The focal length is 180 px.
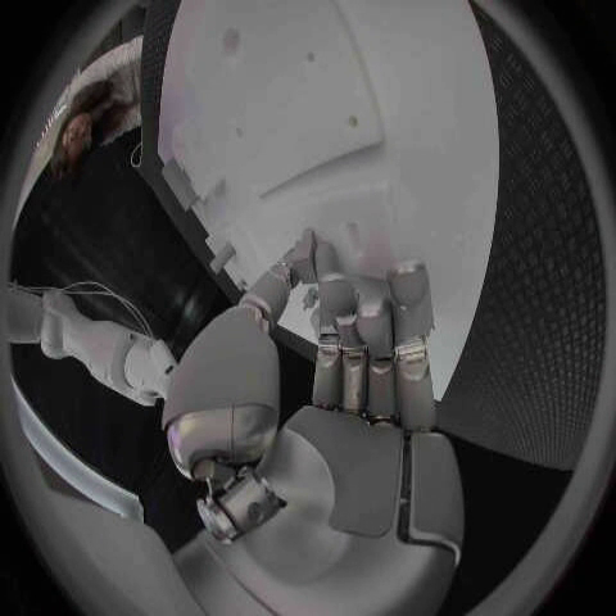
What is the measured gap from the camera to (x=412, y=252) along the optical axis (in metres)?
0.091

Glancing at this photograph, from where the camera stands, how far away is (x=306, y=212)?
0.371 feet

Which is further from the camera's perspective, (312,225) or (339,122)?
(312,225)

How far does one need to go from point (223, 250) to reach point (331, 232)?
0.533 ft

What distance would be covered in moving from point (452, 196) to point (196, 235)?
439 millimetres

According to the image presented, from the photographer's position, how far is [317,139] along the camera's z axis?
2.86 inches

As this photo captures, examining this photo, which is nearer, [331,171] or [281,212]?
[331,171]

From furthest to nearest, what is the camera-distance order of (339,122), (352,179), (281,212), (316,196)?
1. (281,212)
2. (316,196)
3. (352,179)
4. (339,122)

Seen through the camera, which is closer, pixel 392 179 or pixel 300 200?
pixel 392 179

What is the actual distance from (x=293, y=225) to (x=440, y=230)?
0.102 meters

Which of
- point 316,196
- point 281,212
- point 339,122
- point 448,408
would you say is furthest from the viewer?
point 448,408

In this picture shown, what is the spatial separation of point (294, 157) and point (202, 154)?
0.115 meters

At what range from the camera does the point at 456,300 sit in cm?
8.9

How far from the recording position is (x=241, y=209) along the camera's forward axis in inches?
6.63

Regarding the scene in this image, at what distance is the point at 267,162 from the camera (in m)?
0.101

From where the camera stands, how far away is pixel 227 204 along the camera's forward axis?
178mm

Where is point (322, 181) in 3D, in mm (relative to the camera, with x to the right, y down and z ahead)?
(7, -63, 98)

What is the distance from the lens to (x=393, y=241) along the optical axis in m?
0.088

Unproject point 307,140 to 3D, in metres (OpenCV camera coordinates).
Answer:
(-0.002, -0.071, 0.076)

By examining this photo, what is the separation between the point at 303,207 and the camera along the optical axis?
0.368 ft

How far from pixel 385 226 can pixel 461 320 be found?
7.6cm

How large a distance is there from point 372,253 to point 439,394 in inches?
6.49

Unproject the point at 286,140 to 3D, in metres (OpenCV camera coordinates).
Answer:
(-0.014, -0.076, 0.082)
